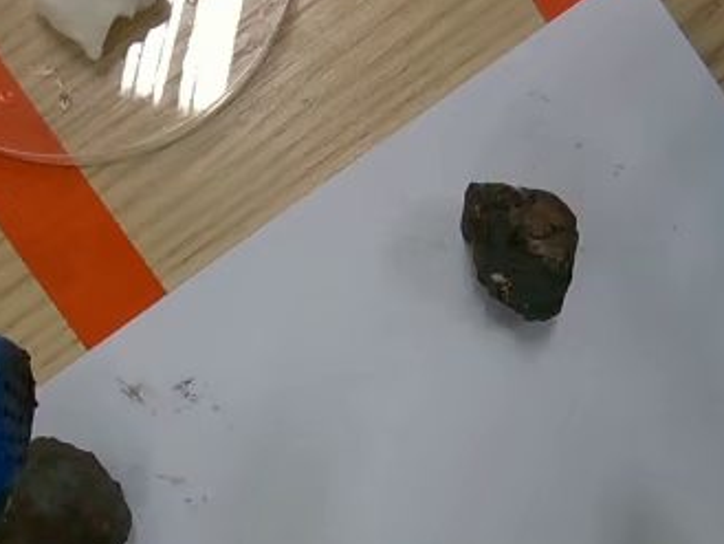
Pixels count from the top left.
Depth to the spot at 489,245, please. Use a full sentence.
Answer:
Looking through the camera, the spot at 489,245 is about 16.7 cm away.
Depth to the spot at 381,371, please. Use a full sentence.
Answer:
Looking through the camera, the spot at 381,371 is about 17.6 cm away.
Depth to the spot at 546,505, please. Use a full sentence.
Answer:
Looking through the camera, the spot at 546,505 is about 17.6 cm away.
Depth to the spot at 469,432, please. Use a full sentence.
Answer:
Looking through the camera, the spot at 469,432 is about 17.6 cm away.
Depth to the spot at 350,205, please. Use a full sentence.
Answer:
Looking through the camera, the spot at 350,205 is about 18.0 cm away.
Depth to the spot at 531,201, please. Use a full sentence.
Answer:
Looking through the camera, the spot at 531,201 is about 16.4 cm away.
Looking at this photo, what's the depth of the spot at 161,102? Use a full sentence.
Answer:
The spot at 161,102 appears at a camera distance of 17.9 cm.
